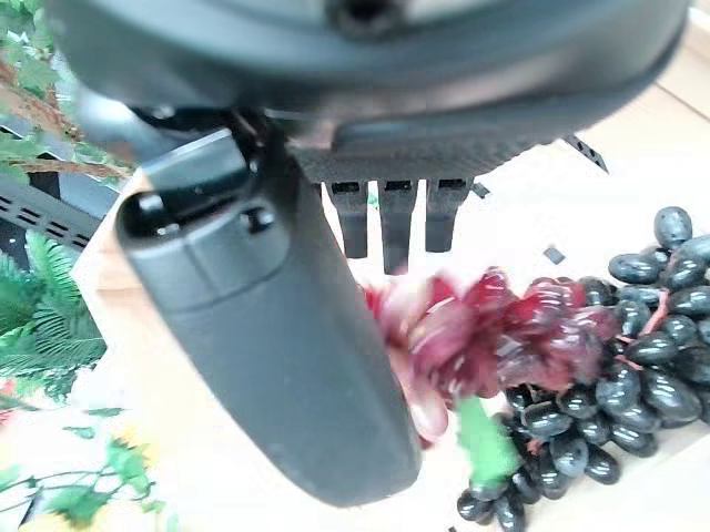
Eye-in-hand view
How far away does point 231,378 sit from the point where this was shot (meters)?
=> Roughly 0.062 m.
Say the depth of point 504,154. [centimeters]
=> About 6.8 cm.
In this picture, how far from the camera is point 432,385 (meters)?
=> 0.130 m, roughly.
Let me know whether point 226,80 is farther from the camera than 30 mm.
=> yes
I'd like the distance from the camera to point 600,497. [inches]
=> The depth is 7.1 in.
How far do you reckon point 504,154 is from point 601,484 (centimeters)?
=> It comes to 20.8 cm.
